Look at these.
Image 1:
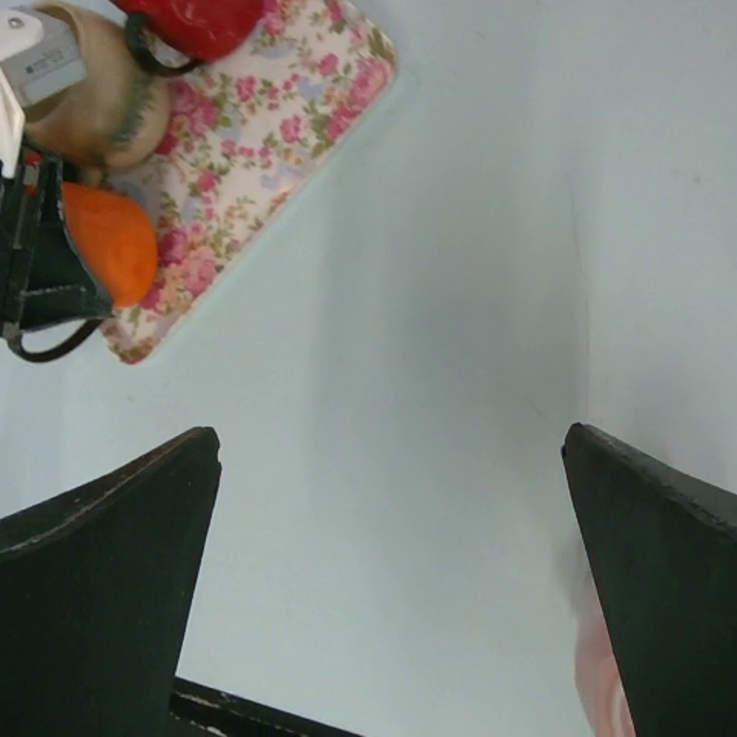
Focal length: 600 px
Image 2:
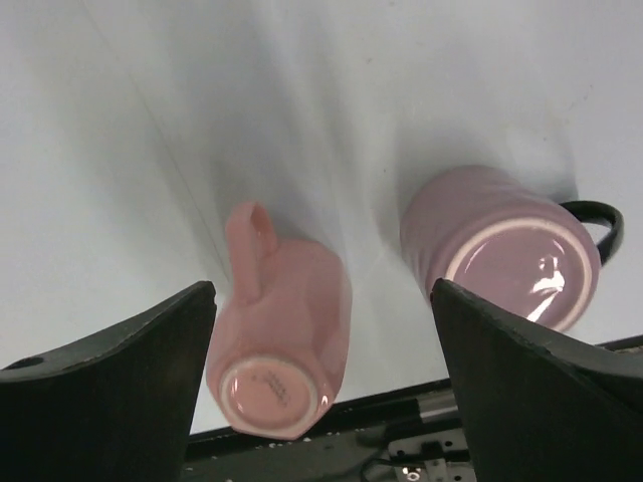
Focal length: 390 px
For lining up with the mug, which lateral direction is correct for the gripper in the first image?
left
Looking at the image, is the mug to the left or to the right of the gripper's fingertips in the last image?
right
